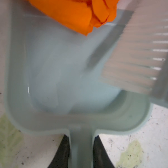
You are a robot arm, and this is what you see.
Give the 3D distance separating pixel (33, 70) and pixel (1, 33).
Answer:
4.2 cm
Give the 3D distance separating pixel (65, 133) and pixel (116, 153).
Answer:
7.3 cm
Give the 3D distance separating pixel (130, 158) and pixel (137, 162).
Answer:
1.0 cm
